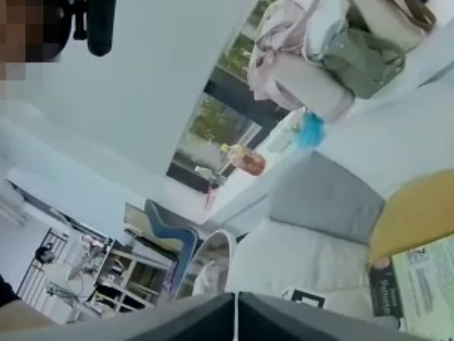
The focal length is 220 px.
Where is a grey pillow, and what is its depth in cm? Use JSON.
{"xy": [325, 200], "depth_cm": 59.6}
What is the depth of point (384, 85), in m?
0.480
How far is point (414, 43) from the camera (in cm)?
39.2
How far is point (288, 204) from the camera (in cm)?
63.9
